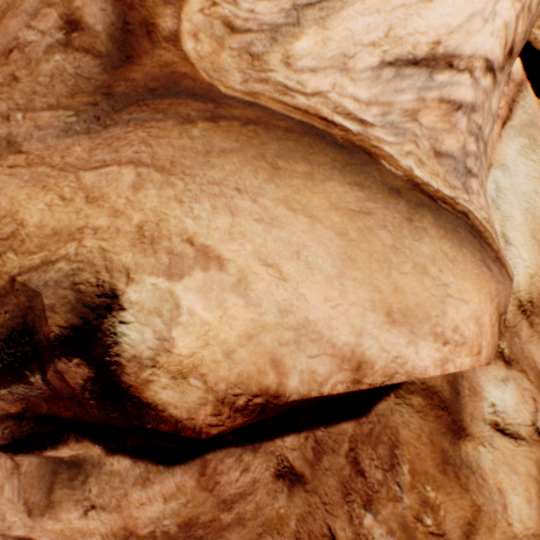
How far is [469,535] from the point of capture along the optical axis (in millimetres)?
4336

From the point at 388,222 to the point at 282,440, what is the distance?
3453 millimetres

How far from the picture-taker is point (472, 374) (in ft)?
15.6

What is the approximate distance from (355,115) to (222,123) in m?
1.43

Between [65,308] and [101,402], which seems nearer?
[65,308]

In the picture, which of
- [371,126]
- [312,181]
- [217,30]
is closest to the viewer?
[312,181]

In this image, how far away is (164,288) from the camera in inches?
117

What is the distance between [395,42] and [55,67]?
4.06 metres

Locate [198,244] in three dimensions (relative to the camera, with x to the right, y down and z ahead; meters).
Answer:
(-0.58, -0.21, 3.14)

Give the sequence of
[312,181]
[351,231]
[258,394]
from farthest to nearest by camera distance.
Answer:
[312,181] > [351,231] > [258,394]

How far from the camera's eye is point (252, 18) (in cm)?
490

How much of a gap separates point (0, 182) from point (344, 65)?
3856 mm

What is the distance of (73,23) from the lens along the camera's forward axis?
4.74m

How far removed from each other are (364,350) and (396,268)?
0.74 meters

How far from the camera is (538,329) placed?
4870 millimetres

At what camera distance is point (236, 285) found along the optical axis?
3.00 meters

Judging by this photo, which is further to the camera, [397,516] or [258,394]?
[397,516]

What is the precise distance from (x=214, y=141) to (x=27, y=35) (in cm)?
317

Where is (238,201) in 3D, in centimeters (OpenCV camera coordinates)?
(-26, -60, 331)

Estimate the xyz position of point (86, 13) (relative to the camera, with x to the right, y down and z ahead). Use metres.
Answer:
(-2.16, -3.04, 4.70)

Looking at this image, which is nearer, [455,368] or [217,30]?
[455,368]

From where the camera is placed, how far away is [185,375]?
2961 mm

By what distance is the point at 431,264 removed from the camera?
3141 mm
